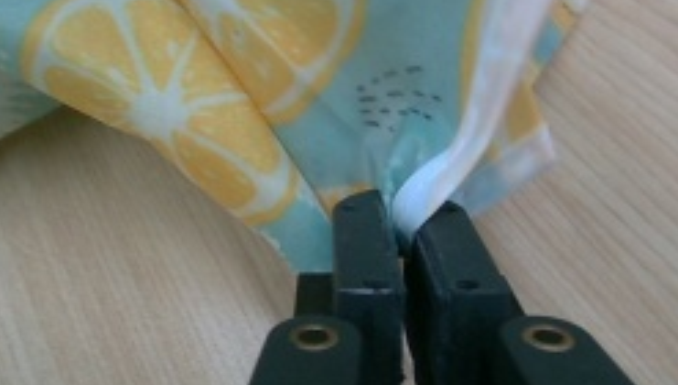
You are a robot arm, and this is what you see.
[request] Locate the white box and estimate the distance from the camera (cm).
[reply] not in frame
